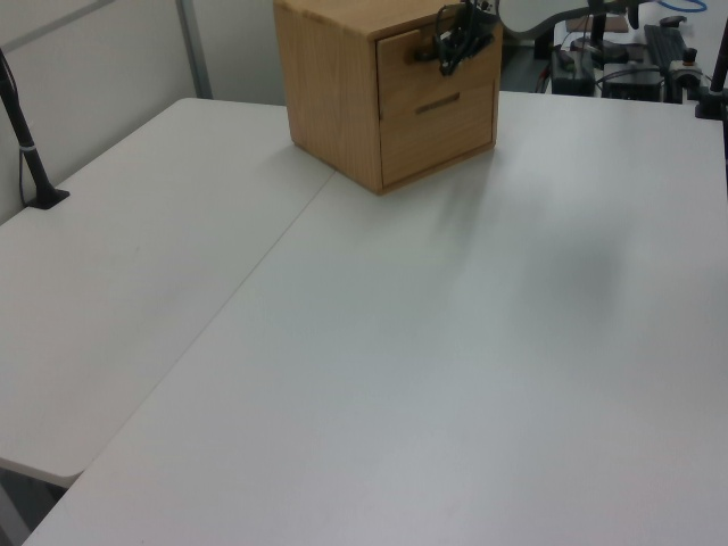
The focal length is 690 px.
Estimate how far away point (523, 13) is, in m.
1.023
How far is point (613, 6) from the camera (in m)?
0.963
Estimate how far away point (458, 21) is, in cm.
121.8
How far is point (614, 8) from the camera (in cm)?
96.4
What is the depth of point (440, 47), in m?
1.247
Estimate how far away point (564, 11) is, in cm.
100.0
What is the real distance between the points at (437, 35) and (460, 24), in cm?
4.7
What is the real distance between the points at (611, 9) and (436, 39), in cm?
35.6
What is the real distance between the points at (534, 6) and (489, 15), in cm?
19.0
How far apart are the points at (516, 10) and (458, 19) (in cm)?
20.8
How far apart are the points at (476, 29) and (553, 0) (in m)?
0.228
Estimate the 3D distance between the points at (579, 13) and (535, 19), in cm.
6.4
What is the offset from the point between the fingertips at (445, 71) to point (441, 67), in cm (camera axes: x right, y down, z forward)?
-0.9, 0.0, -2.2
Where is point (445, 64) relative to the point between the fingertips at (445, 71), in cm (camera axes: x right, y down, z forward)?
-0.4, -0.3, -3.4
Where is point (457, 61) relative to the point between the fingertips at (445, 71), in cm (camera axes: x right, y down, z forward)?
2.0, -0.9, -2.9
